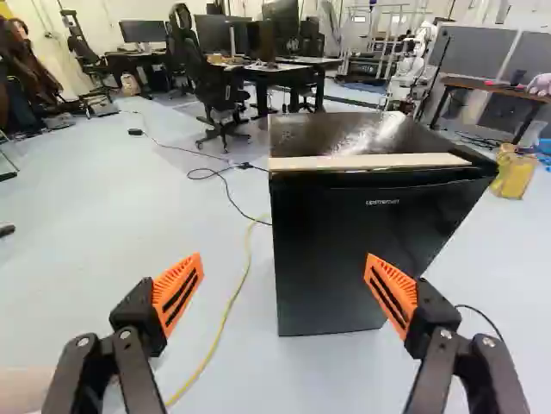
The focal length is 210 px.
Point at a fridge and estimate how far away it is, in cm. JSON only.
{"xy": [362, 250], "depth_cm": 53.6}
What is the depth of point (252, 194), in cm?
172.0
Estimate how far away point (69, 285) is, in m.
1.077
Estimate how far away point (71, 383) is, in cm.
8.1
